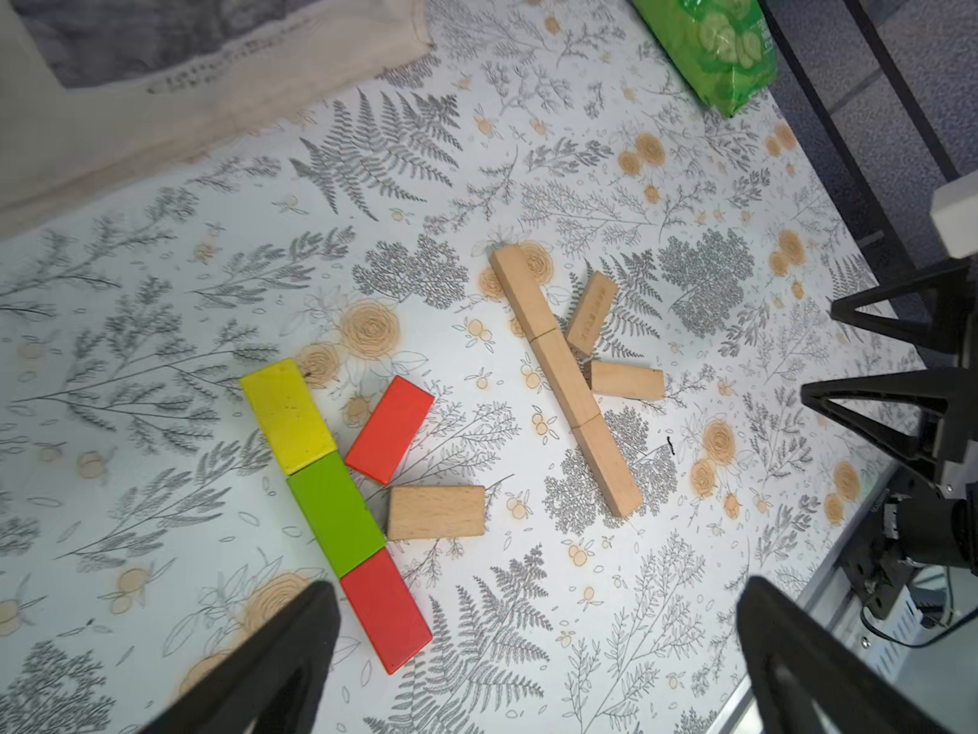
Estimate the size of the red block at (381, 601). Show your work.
Physical span ≈ 5.6 cm
Edge pixels: (361, 564), (411, 657)
Apparent span = √((411 - 361)² + (657 - 564)²) = 106 px
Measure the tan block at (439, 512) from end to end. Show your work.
Physical span ≈ 5.8 cm
Edge pixels: (389, 512), (484, 512)
Apparent span = 484 - 389 = 95 px
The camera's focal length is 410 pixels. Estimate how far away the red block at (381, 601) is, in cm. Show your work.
Depth = focal length · physical span / apparent span = 410 · 5.6 / 106 = 21.7 cm
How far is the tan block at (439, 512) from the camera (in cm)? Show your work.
Depth = focal length · physical span / apparent span = 410 · 5.8 / 95 = 25.0 cm
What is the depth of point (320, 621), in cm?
8.9
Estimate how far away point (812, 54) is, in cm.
60.0
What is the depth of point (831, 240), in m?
0.557
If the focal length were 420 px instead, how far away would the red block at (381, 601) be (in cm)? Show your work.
Depth = focal length · physical span / apparent span = 420 · 5.6 / 106 = 22.2 cm
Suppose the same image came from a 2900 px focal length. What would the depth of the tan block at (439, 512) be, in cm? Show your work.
Depth = focal length · physical span / apparent span = 2900 · 5.8 / 95 = 177.1 cm
